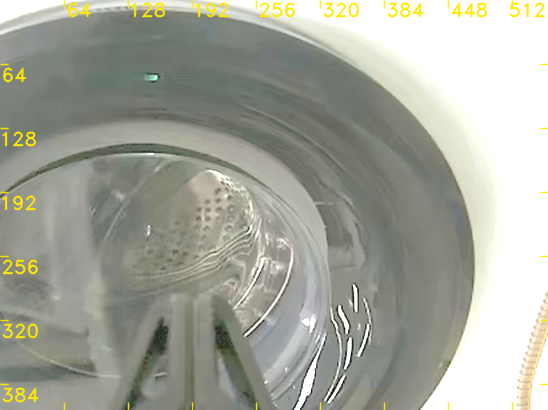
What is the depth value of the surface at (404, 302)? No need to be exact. 20 inches.
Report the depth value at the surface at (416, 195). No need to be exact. 18 inches.
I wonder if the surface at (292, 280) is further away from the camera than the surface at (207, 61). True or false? True.
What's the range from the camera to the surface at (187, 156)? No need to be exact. 17 inches.
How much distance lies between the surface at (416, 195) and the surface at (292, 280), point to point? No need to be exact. 6 inches.
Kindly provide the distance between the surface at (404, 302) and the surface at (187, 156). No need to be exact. 8 inches.
